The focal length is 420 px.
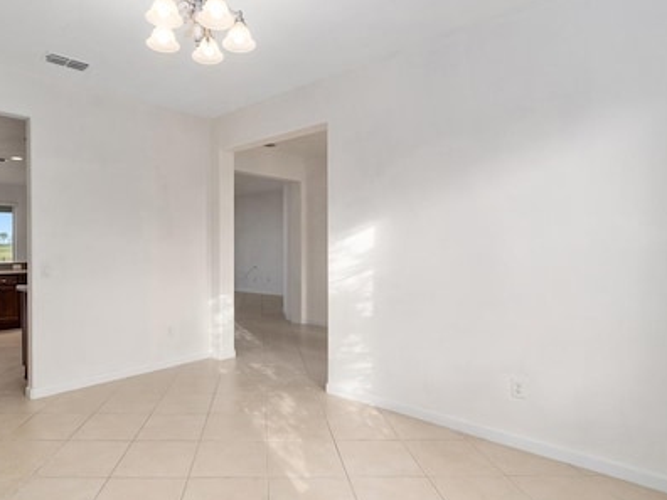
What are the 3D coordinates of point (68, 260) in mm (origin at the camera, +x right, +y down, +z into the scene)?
(-2388, 91, 3399)

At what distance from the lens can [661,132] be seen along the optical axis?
8.17 ft

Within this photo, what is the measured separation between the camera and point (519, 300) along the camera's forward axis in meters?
2.90

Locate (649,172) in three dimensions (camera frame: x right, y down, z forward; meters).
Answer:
(1.59, -0.41, 2.52)

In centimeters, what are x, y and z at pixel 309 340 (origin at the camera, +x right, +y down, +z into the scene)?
(-40, 126, 585)

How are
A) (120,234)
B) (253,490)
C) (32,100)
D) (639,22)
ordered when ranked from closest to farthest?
(253,490) < (639,22) < (32,100) < (120,234)

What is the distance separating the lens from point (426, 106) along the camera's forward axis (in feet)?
10.6

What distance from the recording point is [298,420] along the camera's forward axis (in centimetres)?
312

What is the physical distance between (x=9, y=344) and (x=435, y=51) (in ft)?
19.6

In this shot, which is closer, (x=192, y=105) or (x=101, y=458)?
(x=101, y=458)

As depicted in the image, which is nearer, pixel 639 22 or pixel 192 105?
pixel 639 22

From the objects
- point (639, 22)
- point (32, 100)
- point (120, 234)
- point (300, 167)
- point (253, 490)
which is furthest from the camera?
point (300, 167)

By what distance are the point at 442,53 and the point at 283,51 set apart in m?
1.14

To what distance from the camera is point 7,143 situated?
5.12 m

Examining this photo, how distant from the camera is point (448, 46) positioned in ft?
10.3

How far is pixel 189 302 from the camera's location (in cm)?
450

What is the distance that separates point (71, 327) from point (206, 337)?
5.15ft

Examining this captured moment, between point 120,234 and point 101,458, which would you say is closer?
point 101,458

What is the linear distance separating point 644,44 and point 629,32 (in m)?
0.11

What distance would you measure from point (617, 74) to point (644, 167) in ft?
1.75

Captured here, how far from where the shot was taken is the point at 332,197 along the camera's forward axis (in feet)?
12.2

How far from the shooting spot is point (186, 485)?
2.15 metres

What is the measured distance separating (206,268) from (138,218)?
1023 mm
